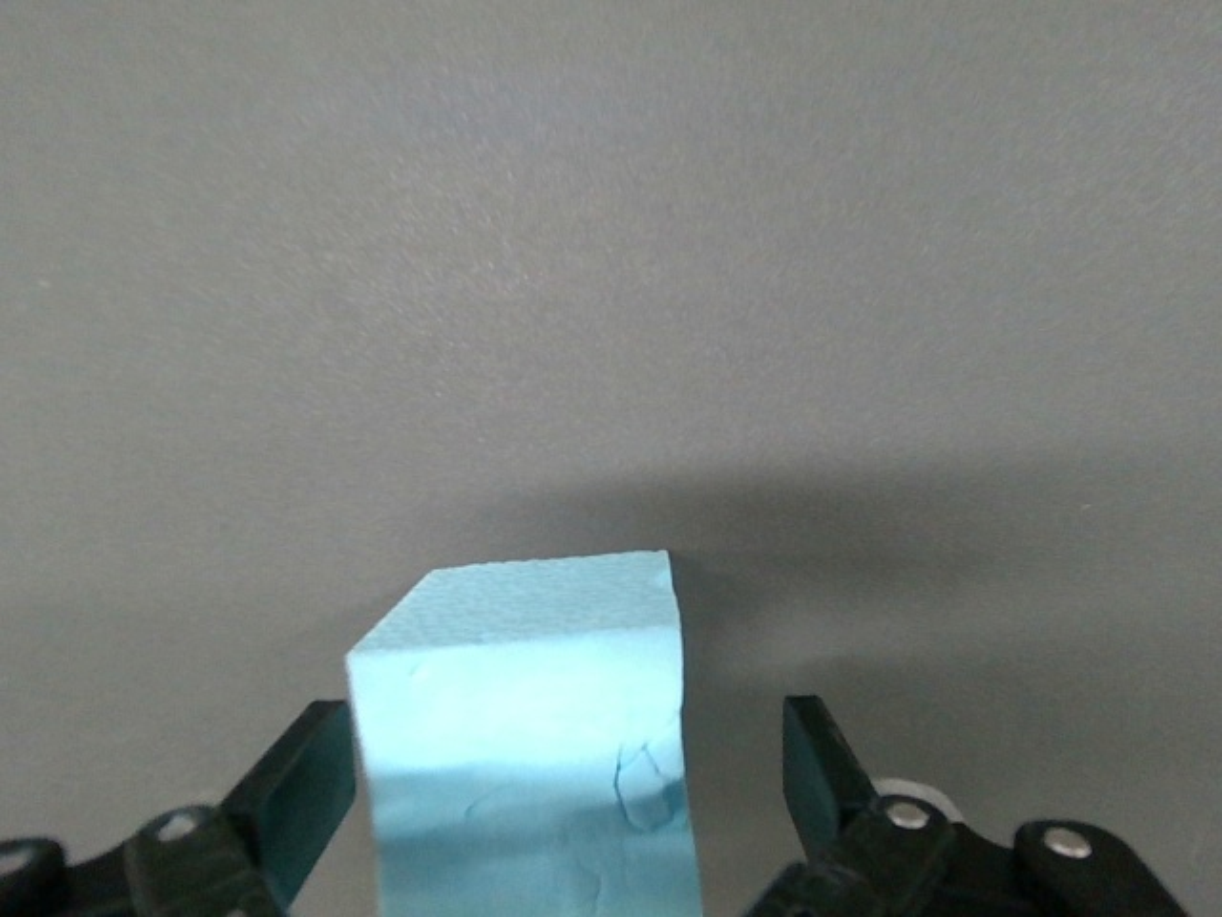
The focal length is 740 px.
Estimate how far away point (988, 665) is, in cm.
18.6
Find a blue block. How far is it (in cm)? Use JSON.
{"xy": [520, 686], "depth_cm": 12.3}
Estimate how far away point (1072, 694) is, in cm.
18.7
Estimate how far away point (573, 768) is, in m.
0.12
